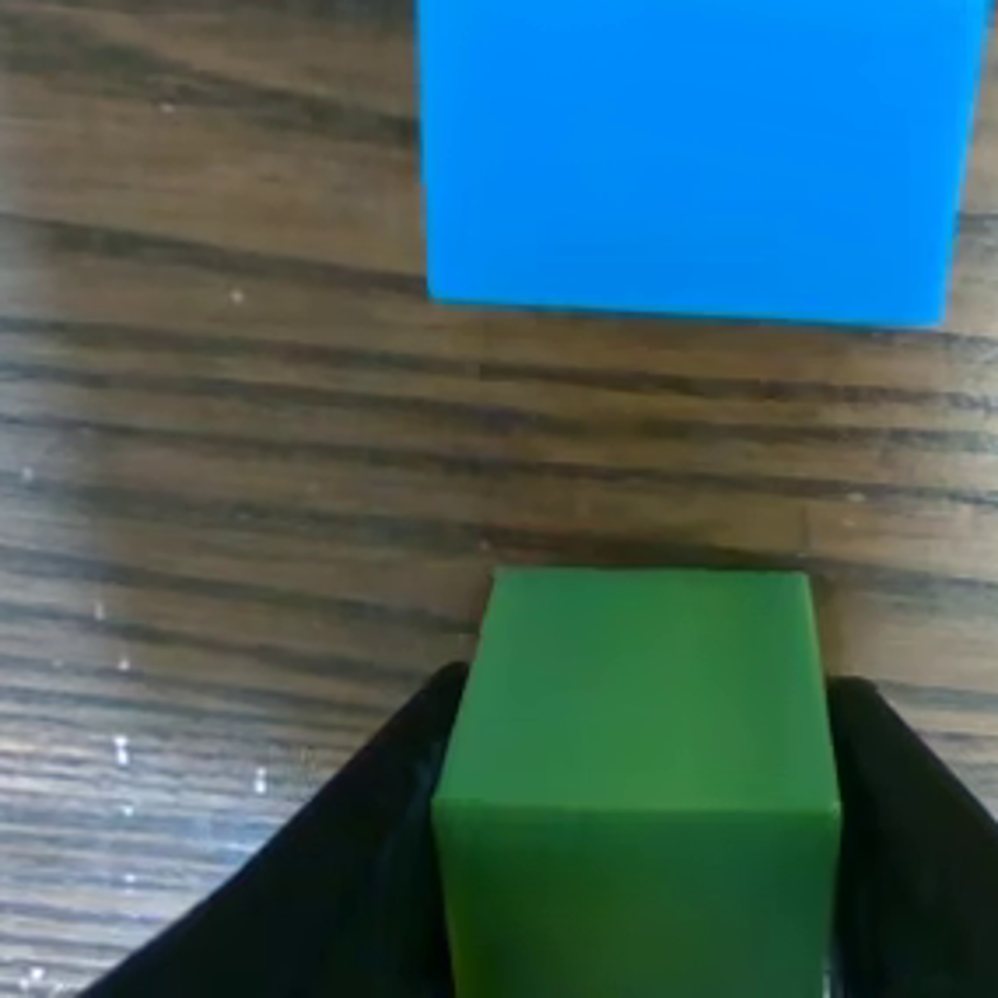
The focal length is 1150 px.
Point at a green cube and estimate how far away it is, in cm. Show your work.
Location: (639, 775)
Edge pixels: (442, 784), (835, 784)
Size in pixels = 835 - 442 = 393 px
True size ≈ 2.5 cm
Depth = focal length × true size / size in pixels = 1150 × 2.5 / 393 = 7.3 cm
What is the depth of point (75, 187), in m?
0.08
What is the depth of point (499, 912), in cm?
6.6
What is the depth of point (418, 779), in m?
0.07
